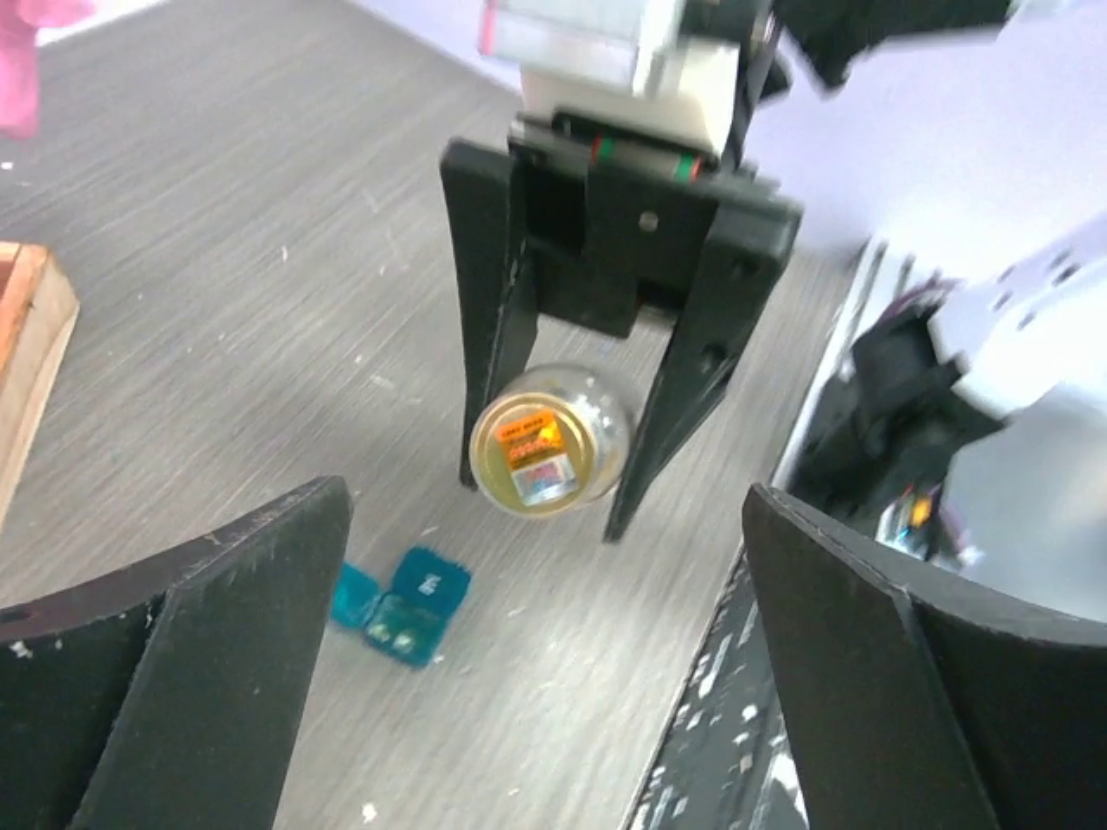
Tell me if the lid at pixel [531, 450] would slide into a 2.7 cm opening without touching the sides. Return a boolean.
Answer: False
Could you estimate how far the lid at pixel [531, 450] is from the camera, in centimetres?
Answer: The distance from the camera to the lid at pixel [531, 450] is 20.0 cm.
